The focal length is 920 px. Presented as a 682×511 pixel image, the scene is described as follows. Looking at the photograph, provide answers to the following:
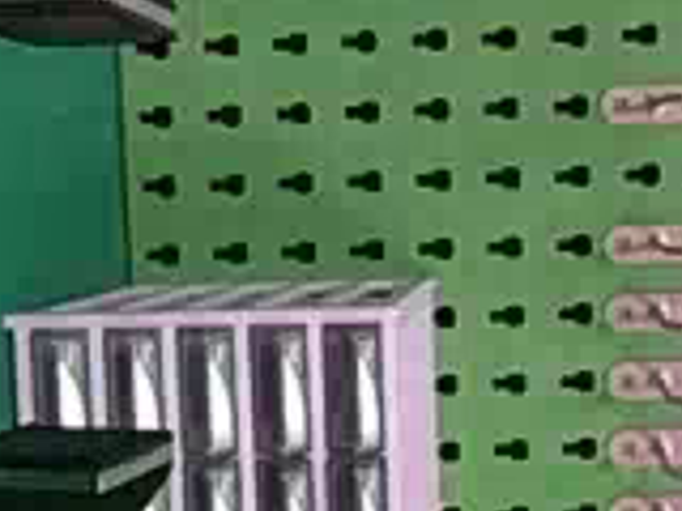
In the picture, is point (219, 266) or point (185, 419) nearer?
point (185, 419)

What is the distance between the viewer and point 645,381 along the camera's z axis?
636 mm

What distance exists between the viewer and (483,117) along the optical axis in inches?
25.45

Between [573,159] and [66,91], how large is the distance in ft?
1.095

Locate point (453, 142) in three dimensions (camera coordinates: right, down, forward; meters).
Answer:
(0.081, -0.080, 0.654)

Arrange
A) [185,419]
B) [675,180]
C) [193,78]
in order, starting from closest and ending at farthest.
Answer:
[185,419], [675,180], [193,78]

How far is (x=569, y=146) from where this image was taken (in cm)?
63.5

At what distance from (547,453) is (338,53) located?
325 millimetres

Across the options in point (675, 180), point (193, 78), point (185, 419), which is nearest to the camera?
point (185, 419)

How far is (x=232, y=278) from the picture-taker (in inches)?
27.49

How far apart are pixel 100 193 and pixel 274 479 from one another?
0.245 m

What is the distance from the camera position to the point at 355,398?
0.530 meters

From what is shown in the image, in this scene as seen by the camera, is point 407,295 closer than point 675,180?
Yes

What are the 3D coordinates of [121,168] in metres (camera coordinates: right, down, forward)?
(-0.149, -0.063, 0.703)

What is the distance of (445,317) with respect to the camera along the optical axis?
68.7 centimetres

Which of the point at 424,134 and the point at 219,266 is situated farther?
the point at 219,266

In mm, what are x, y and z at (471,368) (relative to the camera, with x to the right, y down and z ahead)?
(95, 82, 665)

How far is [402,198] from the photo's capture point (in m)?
0.666

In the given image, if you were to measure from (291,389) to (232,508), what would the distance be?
0.251 feet

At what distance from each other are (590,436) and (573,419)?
1.7 cm

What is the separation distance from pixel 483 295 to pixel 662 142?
0.169 metres

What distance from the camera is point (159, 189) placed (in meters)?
0.723

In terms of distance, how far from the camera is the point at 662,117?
616 mm
